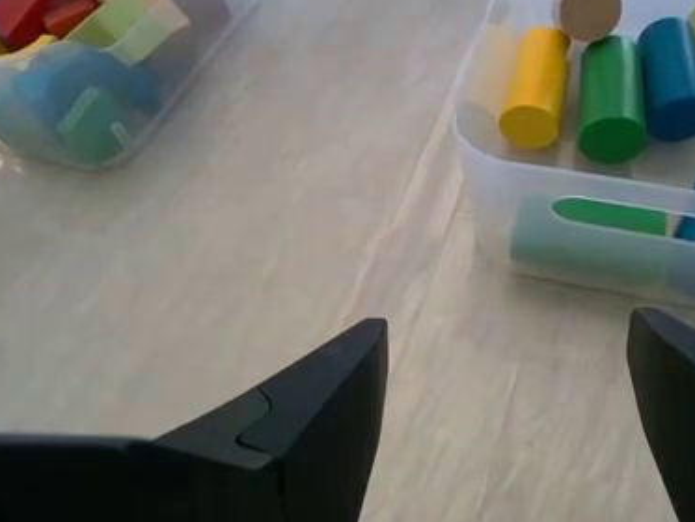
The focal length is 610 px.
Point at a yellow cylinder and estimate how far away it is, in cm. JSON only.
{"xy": [531, 112], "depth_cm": 28.5}
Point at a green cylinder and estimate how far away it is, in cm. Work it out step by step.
Position in the image: (610, 64)
Edges: (580, 99), (643, 99)
Apparent size = 643 - 580 = 63 px
True size ~ 2.9 cm
Distance = focal length * true size / apparent size = 610 * 2.9 / 63 = 28.1 cm
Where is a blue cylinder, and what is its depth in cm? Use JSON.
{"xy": [673, 66], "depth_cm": 28.8}
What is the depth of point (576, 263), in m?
0.248
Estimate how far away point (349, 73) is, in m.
0.351
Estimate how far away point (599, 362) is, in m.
0.244
